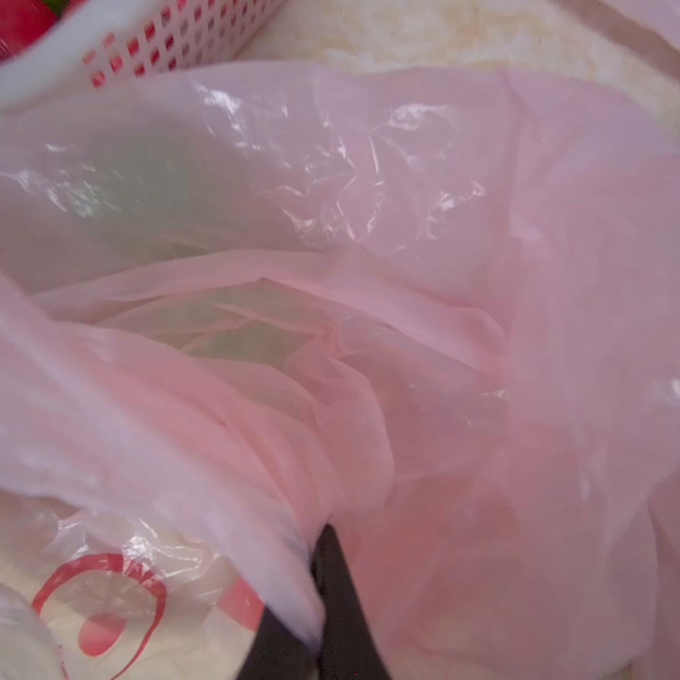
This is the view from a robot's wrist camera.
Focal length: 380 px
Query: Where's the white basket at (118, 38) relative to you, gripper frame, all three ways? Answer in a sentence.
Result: Relative to the gripper's fingertips, the white basket is positioned 6.6 cm to the left, 11.7 cm up and 11.0 cm forward.
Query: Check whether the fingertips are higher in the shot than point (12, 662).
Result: Yes.
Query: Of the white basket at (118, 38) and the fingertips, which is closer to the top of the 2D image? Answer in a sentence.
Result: The white basket at (118, 38) is closer to the top edge than the fingertips.
